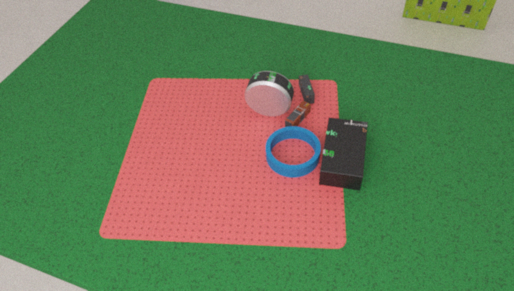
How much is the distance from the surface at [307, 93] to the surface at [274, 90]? 85 mm
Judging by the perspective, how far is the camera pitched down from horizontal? 50°
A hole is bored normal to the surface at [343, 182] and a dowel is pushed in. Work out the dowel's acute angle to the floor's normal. 90°
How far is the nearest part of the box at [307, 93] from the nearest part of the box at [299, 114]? 10 mm
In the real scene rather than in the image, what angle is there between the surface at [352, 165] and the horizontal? 0°
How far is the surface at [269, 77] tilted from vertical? 87°
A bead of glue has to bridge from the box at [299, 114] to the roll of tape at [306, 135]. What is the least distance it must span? 8 mm
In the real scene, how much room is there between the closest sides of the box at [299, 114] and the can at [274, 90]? 7 mm
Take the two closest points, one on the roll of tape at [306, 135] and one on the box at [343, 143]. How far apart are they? 5 mm
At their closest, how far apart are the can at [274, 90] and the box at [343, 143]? 71 mm
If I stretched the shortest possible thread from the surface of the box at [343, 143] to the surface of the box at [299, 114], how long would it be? 50 mm
